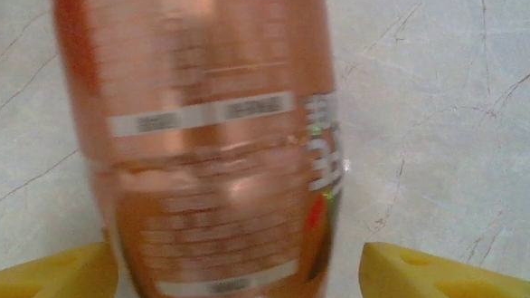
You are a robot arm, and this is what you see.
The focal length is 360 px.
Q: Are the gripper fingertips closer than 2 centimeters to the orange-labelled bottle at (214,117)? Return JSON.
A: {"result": false}
